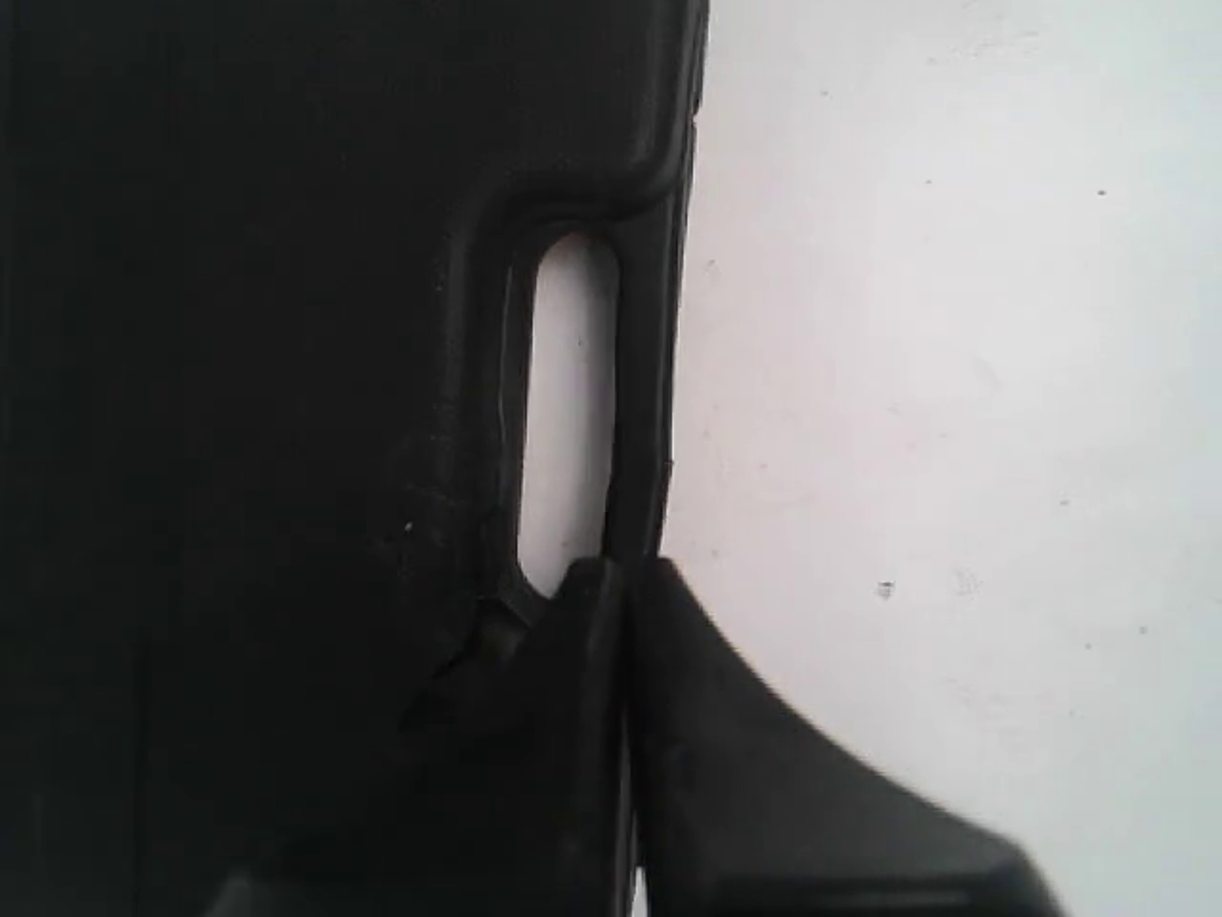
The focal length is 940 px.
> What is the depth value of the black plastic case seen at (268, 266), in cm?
20.8
